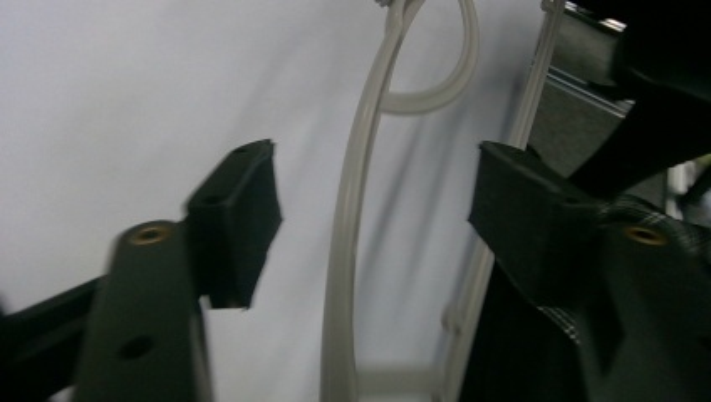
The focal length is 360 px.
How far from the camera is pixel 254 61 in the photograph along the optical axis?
31.3 cm

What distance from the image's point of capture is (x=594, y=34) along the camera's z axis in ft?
4.729

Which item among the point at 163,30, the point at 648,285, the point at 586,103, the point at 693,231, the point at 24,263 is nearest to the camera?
the point at 648,285

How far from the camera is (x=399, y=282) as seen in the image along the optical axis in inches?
10.61

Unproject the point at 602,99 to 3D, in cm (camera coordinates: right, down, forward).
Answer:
(88.9, -36.0, 128.3)

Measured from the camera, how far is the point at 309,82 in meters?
0.316

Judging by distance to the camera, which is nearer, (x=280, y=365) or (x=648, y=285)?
(x=648, y=285)

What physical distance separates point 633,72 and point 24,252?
1.594 feet

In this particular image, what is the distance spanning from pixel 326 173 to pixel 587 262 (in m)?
0.225

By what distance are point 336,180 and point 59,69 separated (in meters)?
0.228

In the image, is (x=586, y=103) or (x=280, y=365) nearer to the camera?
(x=280, y=365)

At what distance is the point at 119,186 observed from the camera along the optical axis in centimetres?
25.4

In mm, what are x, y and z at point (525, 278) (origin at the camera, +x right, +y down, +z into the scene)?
(41, 19, 87)

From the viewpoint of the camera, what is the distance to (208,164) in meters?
0.272

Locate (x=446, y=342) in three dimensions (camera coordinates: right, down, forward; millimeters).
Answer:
(67, 103, 260)

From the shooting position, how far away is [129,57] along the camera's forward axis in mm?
290

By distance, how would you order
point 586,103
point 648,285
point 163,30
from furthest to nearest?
point 586,103 > point 163,30 > point 648,285

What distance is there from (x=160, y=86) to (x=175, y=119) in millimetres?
33

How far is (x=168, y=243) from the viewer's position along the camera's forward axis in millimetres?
73

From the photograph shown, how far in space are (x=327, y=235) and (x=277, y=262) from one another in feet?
0.136

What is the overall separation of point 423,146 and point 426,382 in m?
0.185

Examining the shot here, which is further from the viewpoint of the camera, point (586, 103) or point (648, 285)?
point (586, 103)

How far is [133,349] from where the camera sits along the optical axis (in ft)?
0.175
